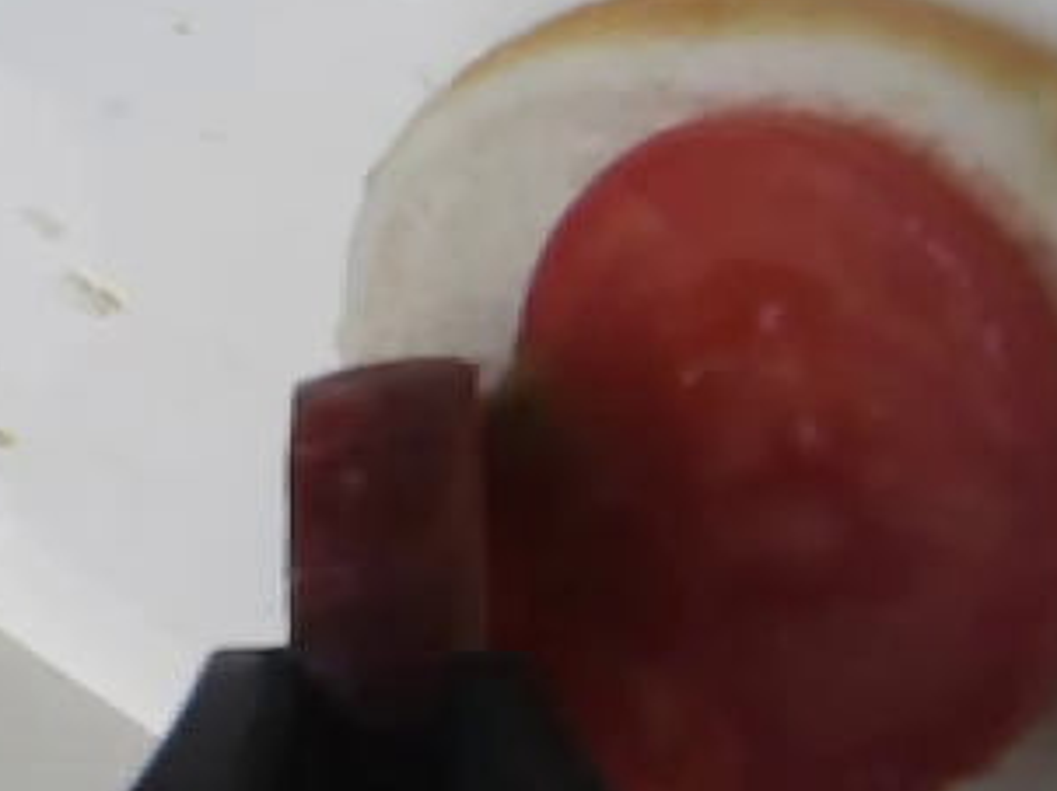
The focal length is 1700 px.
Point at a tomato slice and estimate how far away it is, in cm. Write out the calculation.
Location: (806, 474)
Edge pixels: (572, 207), (1005, 748)
Size in pixels = √((1005 − 572)² + (748 − 207)²) = 693 px
Real size ≈ 5.5 cm
Depth = focal length × real size ÷ size in pixels = 1700 × 5.5 ÷ 693 = 13.5 cm
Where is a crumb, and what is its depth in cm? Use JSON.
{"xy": [99, 299], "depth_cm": 22.0}
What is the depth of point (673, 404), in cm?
14.3
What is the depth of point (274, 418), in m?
0.21
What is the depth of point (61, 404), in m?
0.23
